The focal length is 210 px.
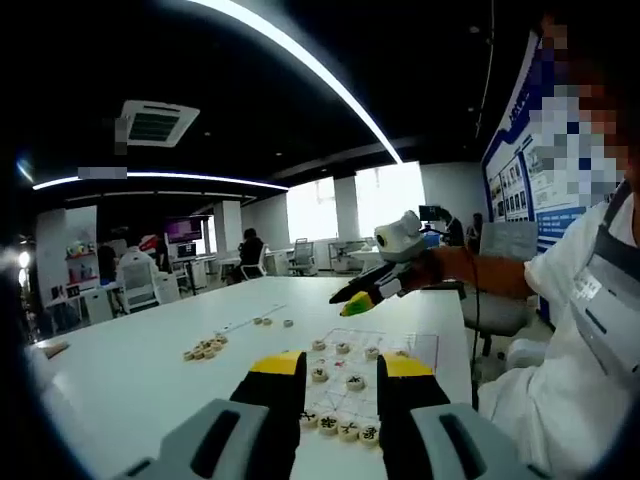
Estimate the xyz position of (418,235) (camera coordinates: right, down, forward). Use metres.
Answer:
(0.139, -0.040, 0.335)

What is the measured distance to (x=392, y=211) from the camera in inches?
190.14

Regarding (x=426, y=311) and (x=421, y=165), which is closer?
(x=426, y=311)

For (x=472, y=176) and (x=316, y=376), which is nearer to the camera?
(x=316, y=376)

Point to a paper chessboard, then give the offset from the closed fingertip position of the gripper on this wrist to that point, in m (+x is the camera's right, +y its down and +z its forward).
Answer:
(420, 344), offset (0.174, 0.121, 0.255)

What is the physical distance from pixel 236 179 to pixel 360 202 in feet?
10.288

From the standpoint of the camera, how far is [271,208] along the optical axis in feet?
20.612

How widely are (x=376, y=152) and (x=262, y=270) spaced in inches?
131.48

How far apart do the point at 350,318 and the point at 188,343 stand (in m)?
0.456

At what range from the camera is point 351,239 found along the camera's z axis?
5.371 m

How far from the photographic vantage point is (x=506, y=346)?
1.117 m

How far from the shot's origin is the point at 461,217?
412.4cm

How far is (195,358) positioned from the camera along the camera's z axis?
1.168ft

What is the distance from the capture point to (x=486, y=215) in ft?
12.539

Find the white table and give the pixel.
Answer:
(150,379)

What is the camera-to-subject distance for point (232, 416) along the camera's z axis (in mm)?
44

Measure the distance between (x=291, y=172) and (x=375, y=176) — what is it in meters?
2.105

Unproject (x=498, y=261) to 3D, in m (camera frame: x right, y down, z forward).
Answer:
(0.333, 0.004, 0.340)

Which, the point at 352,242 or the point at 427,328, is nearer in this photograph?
the point at 427,328
